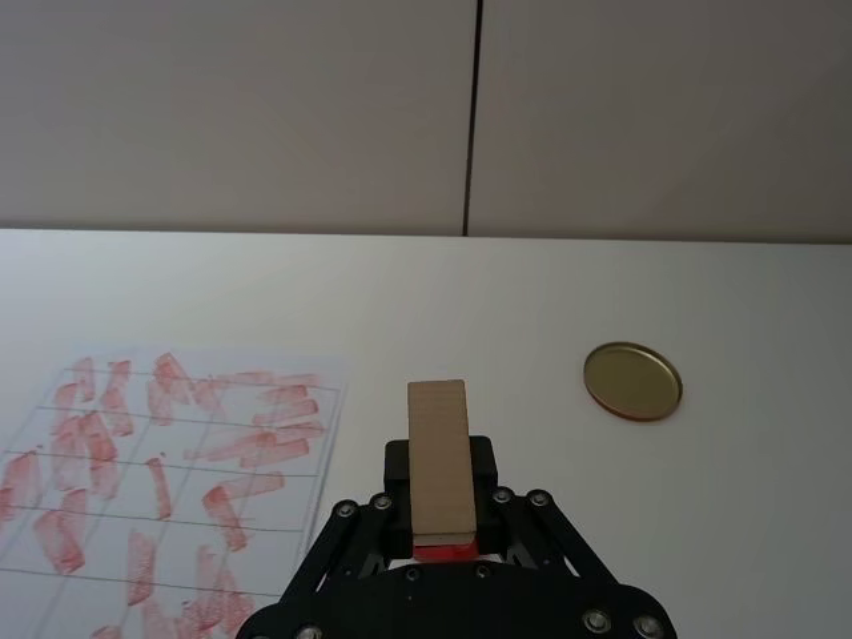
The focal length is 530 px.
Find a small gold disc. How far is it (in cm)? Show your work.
Position in the image: (631, 380)
Opposite edges: (588, 359), (677, 404)
Apparent span = √((677 - 588)² + (404 - 359)²) = 100 px
Real span ≈ 7.0 cm
Distance from the camera = focal length × real span / apparent span = 530 × 7.0 / 100 = 37.1 cm
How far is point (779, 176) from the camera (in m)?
0.452
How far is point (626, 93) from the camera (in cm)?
40.7
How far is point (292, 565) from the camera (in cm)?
30.4
